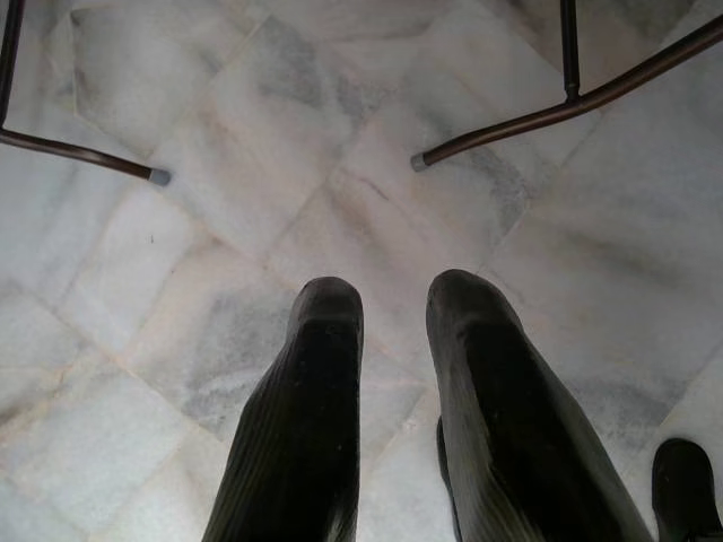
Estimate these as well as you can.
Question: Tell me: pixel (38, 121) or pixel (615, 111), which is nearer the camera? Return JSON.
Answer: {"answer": "pixel (615, 111)"}

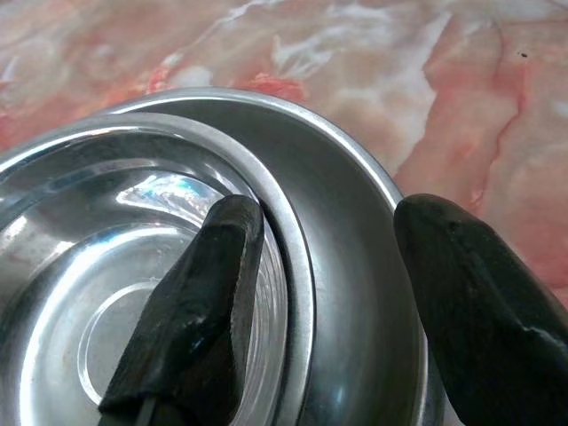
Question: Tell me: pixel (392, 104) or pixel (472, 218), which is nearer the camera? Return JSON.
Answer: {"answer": "pixel (472, 218)"}

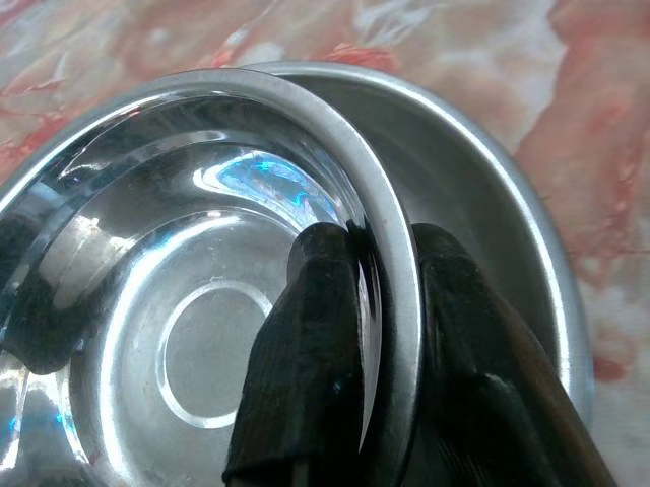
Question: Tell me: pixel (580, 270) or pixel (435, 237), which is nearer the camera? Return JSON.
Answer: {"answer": "pixel (435, 237)"}

